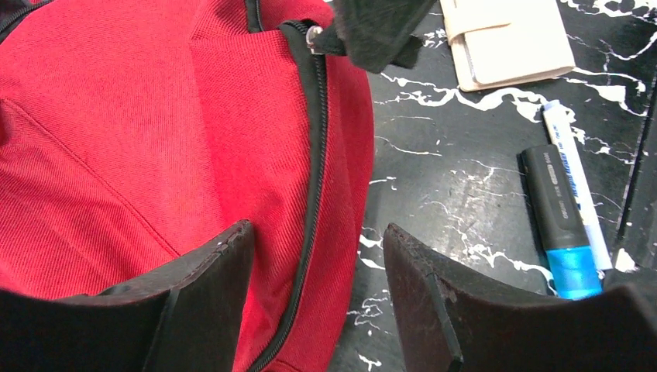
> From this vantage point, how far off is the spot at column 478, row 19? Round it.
26 centimetres
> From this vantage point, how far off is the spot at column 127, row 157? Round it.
21 centimetres
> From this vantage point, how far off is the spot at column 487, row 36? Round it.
25 centimetres
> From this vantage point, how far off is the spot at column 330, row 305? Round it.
17 centimetres
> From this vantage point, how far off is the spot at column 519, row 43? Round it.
25 centimetres
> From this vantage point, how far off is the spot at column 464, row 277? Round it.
8 centimetres
